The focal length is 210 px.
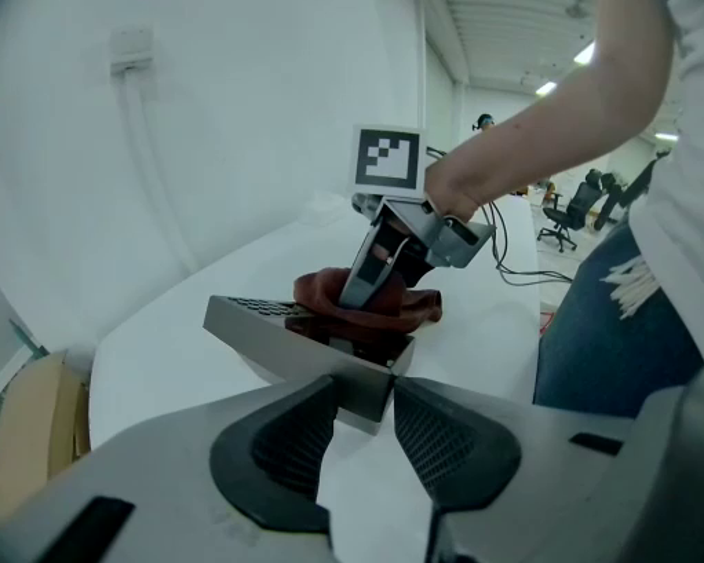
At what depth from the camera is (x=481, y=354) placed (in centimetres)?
21.4

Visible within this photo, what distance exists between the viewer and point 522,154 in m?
0.132

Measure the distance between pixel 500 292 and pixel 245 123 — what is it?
0.665 meters

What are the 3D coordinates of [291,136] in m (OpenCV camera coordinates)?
(-0.185, -0.432, 0.537)

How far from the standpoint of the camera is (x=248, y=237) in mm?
536

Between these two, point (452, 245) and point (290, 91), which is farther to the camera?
point (290, 91)

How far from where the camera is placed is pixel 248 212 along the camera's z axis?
0.513m

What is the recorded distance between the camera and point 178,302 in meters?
0.337

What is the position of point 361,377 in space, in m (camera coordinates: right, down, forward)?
(0.005, 0.050, 0.102)

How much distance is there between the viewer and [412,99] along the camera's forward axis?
123.7 centimetres

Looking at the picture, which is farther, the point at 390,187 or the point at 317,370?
the point at 390,187

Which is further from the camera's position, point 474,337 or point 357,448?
point 474,337

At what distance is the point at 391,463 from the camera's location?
144mm

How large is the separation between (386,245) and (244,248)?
42.0 centimetres

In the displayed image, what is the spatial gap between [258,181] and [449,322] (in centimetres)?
56.3

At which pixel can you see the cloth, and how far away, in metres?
(412,304), 0.241 metres

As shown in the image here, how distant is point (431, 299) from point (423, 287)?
0.061m

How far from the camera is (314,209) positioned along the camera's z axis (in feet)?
1.616
